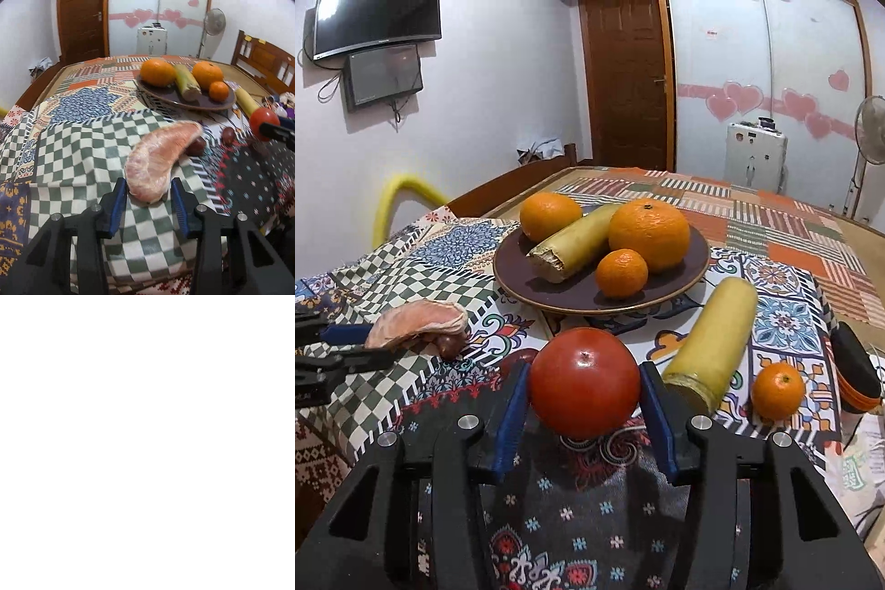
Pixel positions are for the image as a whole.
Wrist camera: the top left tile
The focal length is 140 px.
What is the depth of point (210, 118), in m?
0.20
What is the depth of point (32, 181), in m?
0.12
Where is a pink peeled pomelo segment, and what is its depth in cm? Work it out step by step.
Position in the image: (161, 159)
Edge pixels: (138, 142), (173, 165)
Span in the image = √((173 − 138)² + (165 − 142)²) = 42 px
Physical span ≈ 3.9 cm
Depth = focal length × physical span ÷ span in the image = 140 × 3.9 ÷ 42 = 13.0 cm
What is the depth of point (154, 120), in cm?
19.3
